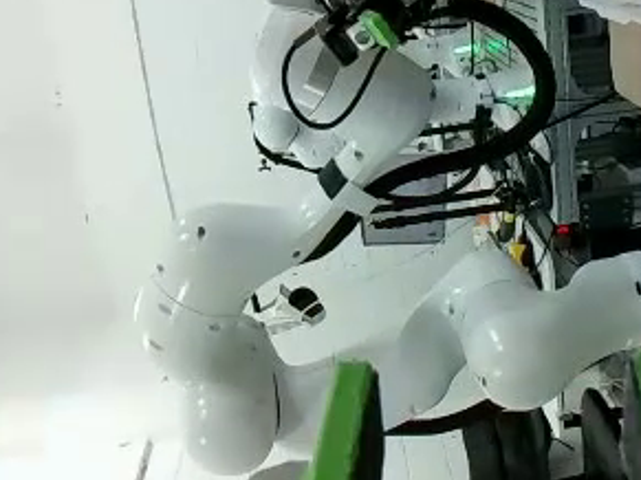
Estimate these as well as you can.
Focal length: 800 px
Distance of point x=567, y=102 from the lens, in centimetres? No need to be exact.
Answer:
roughly 181 cm
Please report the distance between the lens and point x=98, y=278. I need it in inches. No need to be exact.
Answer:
roughly 184 in
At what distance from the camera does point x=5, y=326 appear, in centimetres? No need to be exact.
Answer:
roughly 473 cm
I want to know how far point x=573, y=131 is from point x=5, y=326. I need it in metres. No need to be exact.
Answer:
roughly 3.97 m
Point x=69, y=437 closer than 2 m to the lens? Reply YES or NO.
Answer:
NO
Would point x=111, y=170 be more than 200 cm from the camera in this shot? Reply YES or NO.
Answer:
YES
